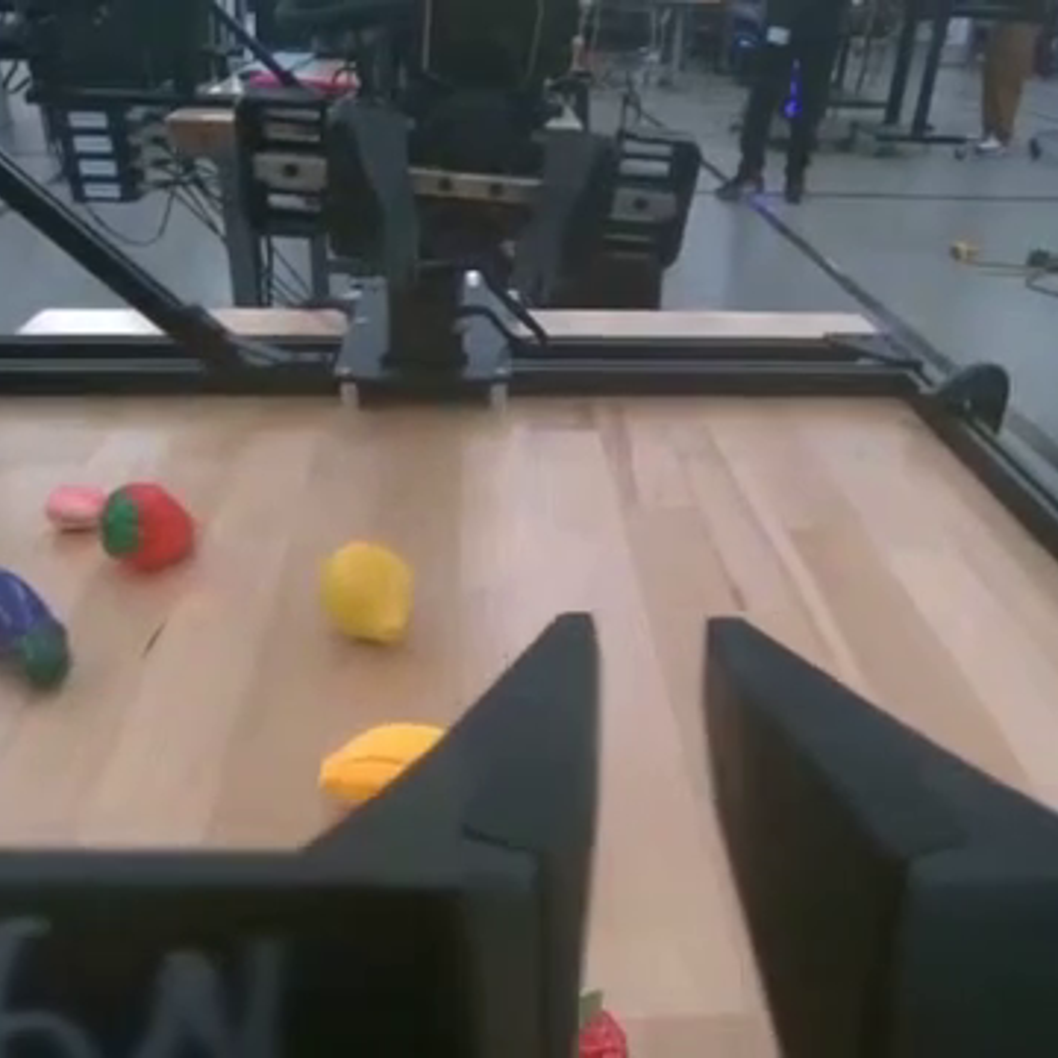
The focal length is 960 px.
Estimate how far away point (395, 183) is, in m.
0.35
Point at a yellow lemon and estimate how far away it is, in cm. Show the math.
Location: (368, 574)
Opposite edges: (363, 638), (371, 544)
Size in the image = √((371 - 363)² + (638 - 544)²) = 94 px
Actual size ≈ 4.4 cm
Depth = focal length · actual size / size in the image = 960 · 4.4 / 94 = 44.9 cm
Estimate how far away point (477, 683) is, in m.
0.43
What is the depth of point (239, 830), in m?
0.36
